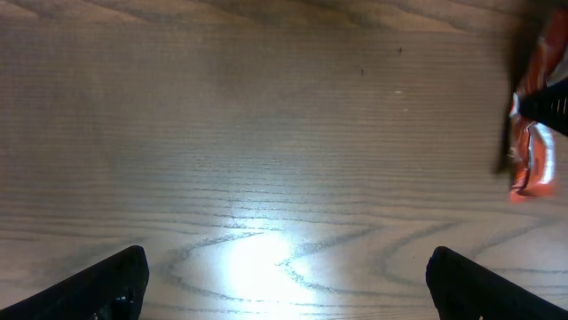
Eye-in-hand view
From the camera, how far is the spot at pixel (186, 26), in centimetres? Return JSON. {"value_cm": 22.8}
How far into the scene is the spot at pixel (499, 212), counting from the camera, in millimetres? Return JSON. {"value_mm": 295}
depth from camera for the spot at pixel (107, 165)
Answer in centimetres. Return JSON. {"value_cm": 24.3}
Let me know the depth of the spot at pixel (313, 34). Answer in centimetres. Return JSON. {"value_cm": 24.0}
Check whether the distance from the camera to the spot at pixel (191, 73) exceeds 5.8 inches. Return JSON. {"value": true}
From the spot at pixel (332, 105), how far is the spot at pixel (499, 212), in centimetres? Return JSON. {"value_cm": 21.1}
